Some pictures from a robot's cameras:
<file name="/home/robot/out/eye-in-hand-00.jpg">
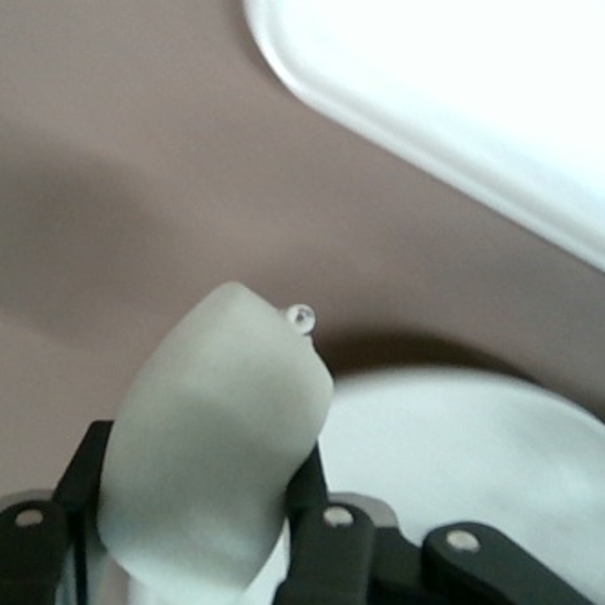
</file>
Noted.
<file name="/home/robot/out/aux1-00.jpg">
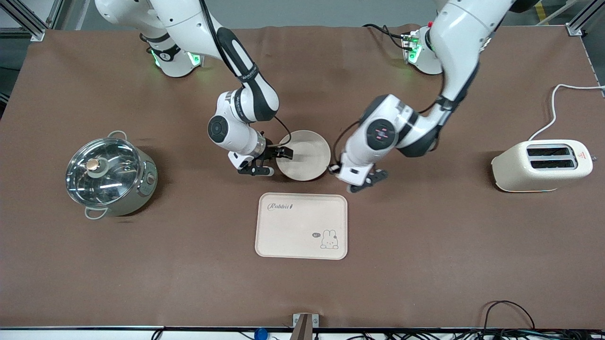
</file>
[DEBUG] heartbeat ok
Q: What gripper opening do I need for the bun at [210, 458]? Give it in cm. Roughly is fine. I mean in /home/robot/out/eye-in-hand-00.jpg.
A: 3
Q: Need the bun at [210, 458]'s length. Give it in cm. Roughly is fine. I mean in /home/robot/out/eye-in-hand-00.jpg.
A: 6
